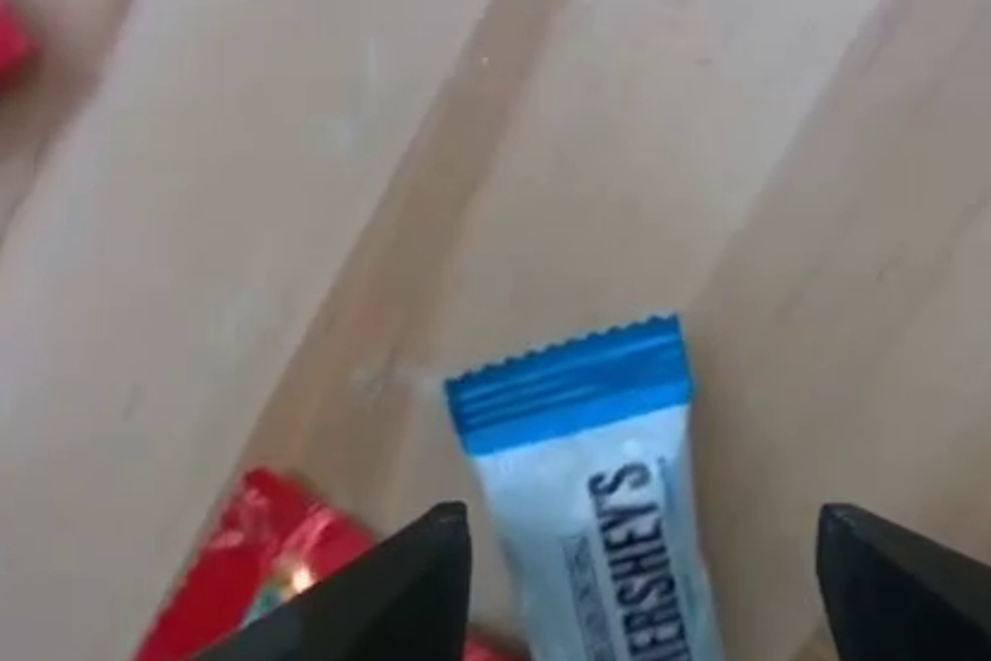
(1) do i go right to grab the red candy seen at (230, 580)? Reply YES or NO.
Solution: NO.
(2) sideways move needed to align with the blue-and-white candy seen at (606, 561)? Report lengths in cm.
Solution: Left: 0.6 cm.
